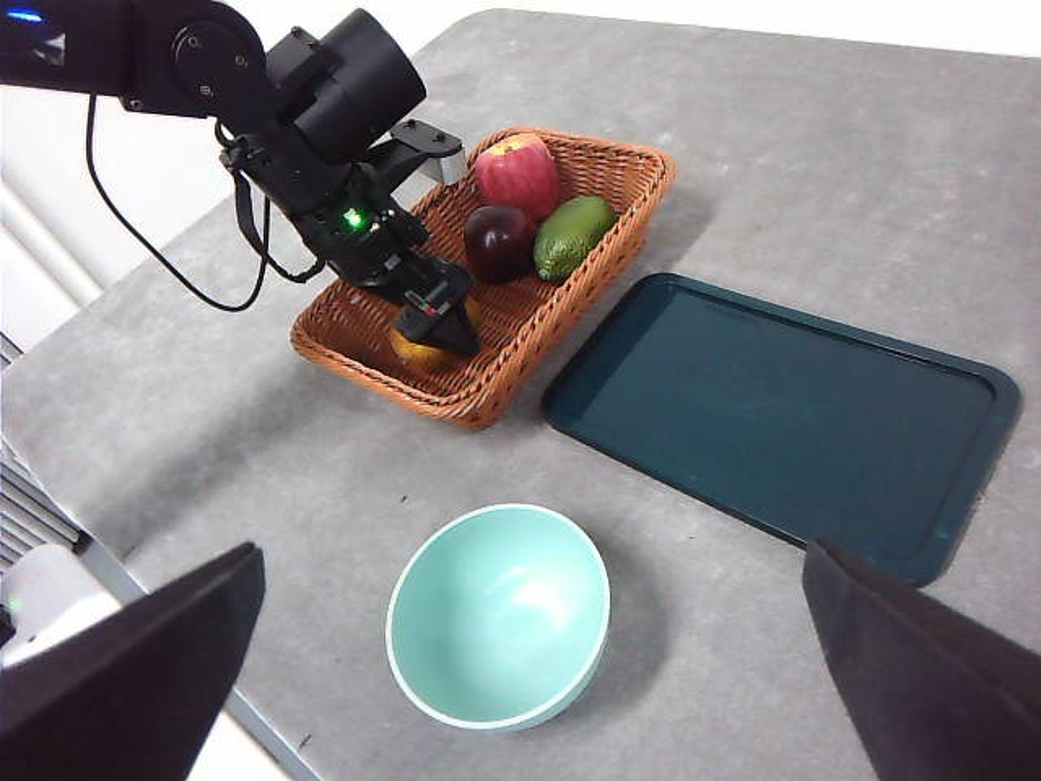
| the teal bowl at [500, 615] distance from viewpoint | 430 mm. |
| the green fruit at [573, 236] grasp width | 43 mm. |
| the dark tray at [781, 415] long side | 271 mm. |
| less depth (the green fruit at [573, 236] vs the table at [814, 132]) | The green fruit. |
